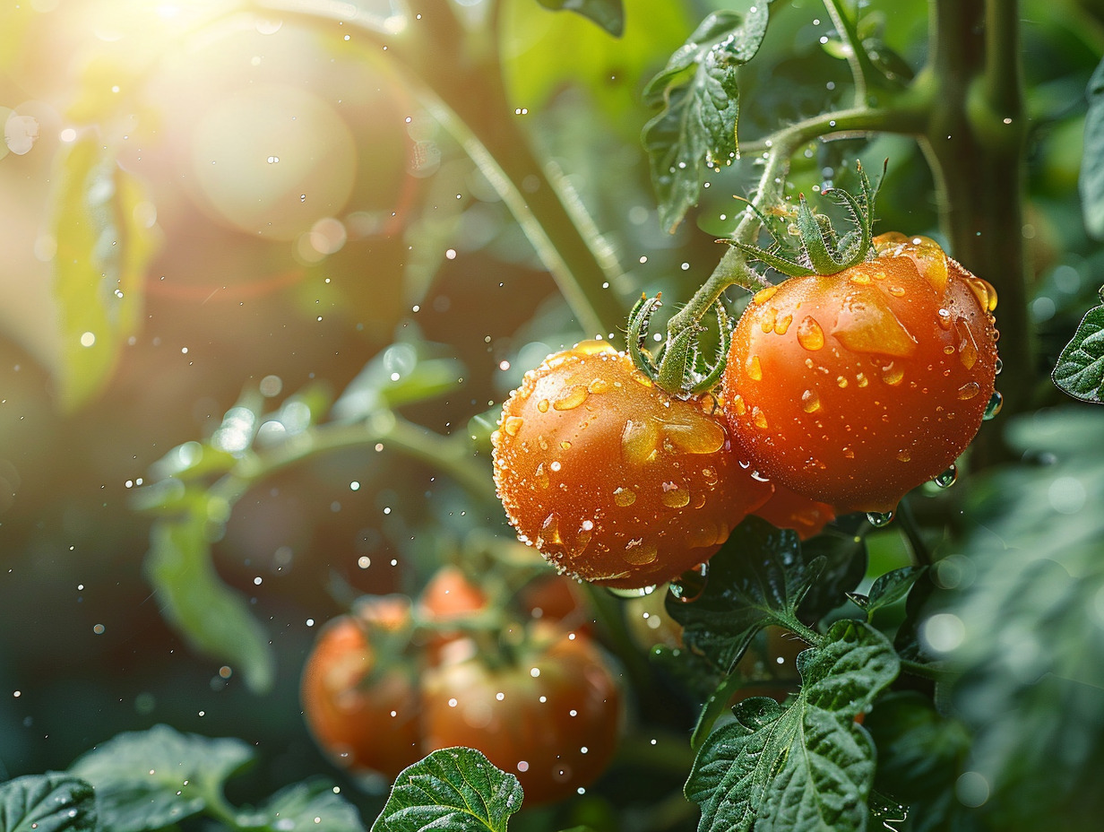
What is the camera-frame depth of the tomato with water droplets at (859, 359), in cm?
21.0
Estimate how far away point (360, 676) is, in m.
0.55
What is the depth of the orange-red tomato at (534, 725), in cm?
46.3
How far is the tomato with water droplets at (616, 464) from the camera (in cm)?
24.0
